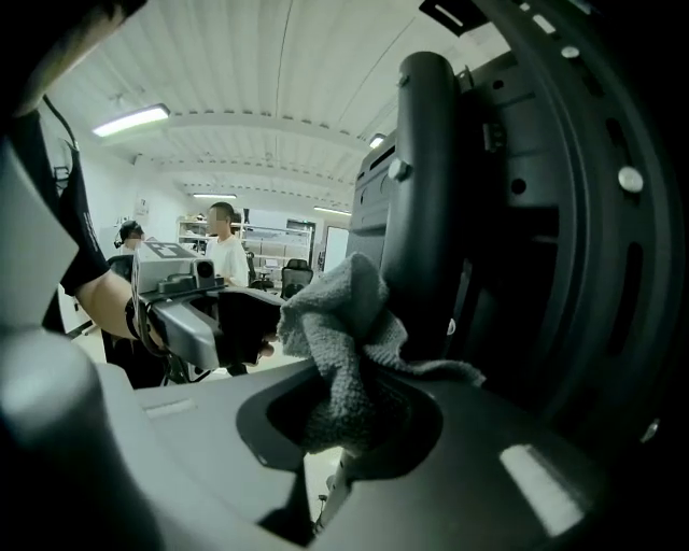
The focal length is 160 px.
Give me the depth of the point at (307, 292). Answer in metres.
0.103 m
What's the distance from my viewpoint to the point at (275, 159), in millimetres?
2502 mm
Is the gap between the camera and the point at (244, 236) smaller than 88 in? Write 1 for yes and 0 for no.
0
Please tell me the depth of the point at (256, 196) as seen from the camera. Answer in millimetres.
4167 mm
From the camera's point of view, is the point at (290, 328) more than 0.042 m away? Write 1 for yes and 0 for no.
1
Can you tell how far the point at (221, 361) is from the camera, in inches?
2.8 in
